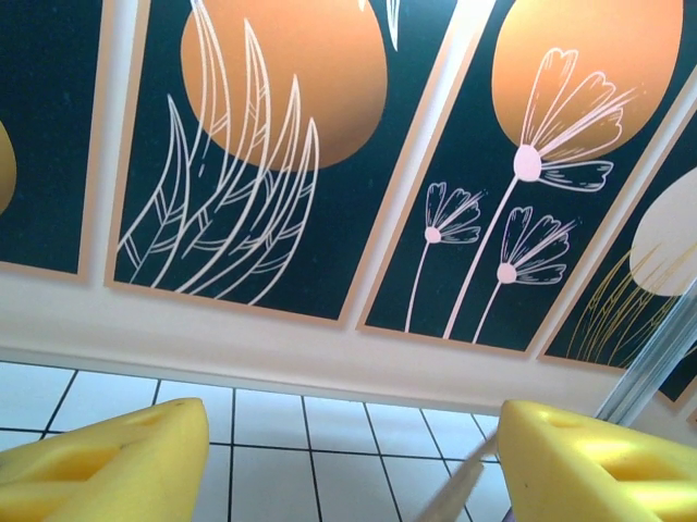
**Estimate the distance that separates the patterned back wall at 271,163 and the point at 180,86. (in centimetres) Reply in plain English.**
As the crow flies, the patterned back wall at 271,163 to the point at 180,86 is 12.8 centimetres.

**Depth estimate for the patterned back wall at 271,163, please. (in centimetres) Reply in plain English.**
The distance between the lens and the patterned back wall at 271,163 is 52.0 centimetres.

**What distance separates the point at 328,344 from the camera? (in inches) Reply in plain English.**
Relative to the camera, the point at 328,344 sits at a depth of 25.9 inches.

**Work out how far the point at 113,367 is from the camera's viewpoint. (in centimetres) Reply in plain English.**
The z-distance from the camera to the point at 113,367 is 57.0 centimetres.

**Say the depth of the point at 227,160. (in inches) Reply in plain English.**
The point at 227,160 has a depth from the camera of 20.0 inches.

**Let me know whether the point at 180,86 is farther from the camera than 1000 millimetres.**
no

